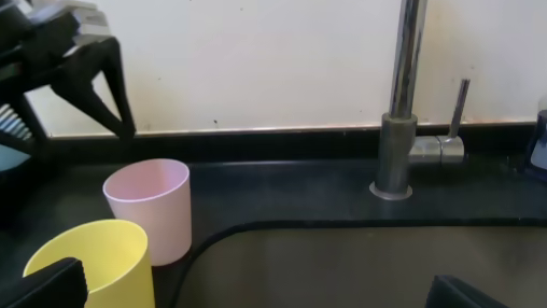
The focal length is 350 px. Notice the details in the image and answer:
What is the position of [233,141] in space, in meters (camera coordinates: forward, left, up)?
(0.496, 0.057, 0.017)

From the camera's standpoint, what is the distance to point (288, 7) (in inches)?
17.46

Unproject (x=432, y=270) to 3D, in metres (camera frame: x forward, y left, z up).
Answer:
(0.335, -0.149, -0.110)

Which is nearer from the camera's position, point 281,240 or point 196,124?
point 281,240

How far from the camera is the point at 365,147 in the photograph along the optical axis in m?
0.493

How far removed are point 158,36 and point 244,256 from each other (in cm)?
30.5

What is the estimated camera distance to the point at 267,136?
1.615 ft

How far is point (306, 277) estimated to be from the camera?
13.07 inches

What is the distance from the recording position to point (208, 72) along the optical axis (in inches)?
18.80

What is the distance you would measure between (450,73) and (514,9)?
97 millimetres

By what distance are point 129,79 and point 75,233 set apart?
289 mm

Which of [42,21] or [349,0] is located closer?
[42,21]

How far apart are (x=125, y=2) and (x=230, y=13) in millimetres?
136

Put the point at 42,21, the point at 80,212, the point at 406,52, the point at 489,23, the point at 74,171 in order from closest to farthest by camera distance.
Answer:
the point at 42,21 < the point at 406,52 < the point at 80,212 < the point at 489,23 < the point at 74,171

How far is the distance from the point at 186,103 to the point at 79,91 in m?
0.263

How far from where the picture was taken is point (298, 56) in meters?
0.468

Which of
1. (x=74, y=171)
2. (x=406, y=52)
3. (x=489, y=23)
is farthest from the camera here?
(x=74, y=171)

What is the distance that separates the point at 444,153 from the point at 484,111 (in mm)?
153

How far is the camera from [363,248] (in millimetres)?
363

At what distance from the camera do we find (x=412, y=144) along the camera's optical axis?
395 millimetres

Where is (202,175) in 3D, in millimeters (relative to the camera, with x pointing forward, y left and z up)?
(479, 97, -29)

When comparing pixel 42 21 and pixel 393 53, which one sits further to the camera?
pixel 393 53

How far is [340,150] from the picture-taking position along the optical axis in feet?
1.624
